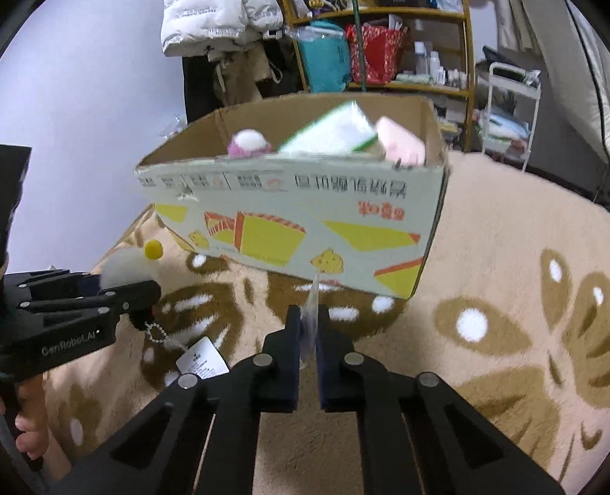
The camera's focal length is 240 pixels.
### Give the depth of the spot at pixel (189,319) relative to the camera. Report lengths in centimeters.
20.9 cm

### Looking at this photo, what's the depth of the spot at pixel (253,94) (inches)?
35.0 in

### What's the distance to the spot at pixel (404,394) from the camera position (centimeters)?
6.2 cm

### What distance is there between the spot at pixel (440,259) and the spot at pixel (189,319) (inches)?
9.7 in

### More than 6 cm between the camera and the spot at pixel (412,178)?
Yes

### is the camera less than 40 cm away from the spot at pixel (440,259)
Yes

